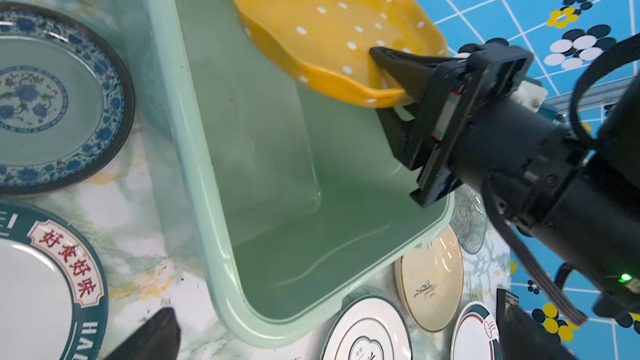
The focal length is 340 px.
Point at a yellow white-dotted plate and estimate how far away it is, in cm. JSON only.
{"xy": [318, 8], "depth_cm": 28.3}
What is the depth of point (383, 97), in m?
0.229
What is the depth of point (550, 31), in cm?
73.0
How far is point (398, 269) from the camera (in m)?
0.540
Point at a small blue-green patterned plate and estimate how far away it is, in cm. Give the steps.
Position in the image: (3, 90)
Endpoints: (4, 2), (4, 194)
Apparent span = 194 − 2 = 192 px
Real span ≈ 14.9 cm
Distance from the camera = focal length × real span / apparent span = 340 × 14.9 / 192 = 26.4 cm
